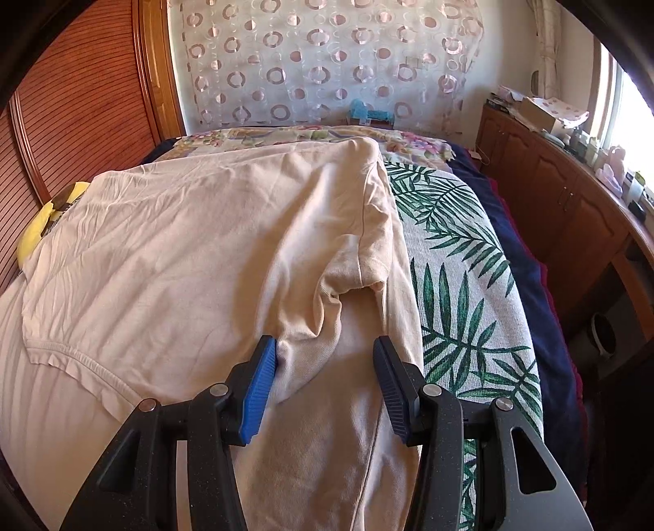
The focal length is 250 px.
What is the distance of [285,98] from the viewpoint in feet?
5.27

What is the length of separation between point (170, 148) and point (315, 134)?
80.9cm

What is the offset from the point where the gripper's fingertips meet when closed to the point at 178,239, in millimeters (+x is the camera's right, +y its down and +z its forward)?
(-140, -75, 85)

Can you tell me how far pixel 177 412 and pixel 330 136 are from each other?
1354 millimetres

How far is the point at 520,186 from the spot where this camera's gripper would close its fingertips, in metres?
1.61

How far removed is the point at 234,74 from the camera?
4.641 ft

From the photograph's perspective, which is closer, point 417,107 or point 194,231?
point 194,231

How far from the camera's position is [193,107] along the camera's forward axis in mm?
1628

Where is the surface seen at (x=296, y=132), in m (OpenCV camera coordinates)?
(-0.140, -0.798, 1.210)

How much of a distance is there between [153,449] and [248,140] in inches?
56.19

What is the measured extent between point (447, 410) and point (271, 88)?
216.7 cm

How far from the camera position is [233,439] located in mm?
59

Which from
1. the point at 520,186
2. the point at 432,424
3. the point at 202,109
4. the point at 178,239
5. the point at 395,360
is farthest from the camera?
the point at 202,109

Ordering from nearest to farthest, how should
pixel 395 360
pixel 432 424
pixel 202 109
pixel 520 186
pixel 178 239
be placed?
pixel 432 424
pixel 395 360
pixel 178 239
pixel 520 186
pixel 202 109

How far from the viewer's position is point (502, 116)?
3.669 feet

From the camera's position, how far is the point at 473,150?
5.505 feet

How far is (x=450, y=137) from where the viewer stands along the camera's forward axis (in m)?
1.66

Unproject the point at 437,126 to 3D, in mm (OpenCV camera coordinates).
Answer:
(927, -1229, 1615)

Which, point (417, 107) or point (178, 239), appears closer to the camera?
point (178, 239)

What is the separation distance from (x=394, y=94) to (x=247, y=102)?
1.16m

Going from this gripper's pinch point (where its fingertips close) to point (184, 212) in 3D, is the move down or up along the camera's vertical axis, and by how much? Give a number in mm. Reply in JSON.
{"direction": "up", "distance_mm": 109}

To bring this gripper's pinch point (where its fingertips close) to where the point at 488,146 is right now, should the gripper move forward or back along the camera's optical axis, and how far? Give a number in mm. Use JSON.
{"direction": "forward", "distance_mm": 1246}

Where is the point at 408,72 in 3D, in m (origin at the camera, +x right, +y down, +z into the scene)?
(0.636, -1.523, 1.314)

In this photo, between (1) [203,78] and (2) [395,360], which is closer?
(2) [395,360]

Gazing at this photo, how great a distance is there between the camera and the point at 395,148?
110.0 cm

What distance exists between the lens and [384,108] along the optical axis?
1.59 meters

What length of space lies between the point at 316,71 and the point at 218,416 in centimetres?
208.6
